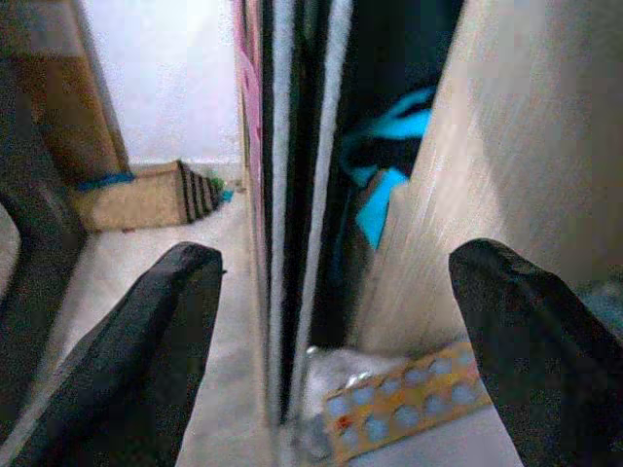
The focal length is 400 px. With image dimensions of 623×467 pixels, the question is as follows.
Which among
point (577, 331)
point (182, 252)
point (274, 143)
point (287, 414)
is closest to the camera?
point (577, 331)

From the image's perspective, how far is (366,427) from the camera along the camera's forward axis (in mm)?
471

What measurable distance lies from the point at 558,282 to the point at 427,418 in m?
0.444

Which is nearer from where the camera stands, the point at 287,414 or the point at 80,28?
the point at 287,414

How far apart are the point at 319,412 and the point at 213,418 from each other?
345mm

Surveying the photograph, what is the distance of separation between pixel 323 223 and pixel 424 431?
28.0 cm

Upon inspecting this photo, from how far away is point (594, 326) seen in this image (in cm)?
6.5

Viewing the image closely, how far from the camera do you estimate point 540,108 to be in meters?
0.311

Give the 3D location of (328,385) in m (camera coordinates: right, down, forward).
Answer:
(0.025, 0.210, 0.538)

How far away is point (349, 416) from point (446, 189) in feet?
1.008

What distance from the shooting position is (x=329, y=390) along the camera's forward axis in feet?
1.760

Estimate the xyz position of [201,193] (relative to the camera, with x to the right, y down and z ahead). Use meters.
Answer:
(-0.329, -0.114, 1.206)

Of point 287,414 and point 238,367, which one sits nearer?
point 287,414

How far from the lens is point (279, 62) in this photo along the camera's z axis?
0.236 m

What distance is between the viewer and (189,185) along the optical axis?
1197 mm

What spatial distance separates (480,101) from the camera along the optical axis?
0.300 metres

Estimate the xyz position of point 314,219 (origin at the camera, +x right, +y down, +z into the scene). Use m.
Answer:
(0.004, -0.009, 0.336)

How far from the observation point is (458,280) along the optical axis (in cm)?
10.3

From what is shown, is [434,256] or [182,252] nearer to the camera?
[182,252]

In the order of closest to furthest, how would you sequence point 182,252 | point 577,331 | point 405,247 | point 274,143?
point 577,331 < point 182,252 < point 274,143 < point 405,247

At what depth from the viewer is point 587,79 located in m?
0.297

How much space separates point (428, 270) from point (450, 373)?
155mm

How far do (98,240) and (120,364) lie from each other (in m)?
1.203
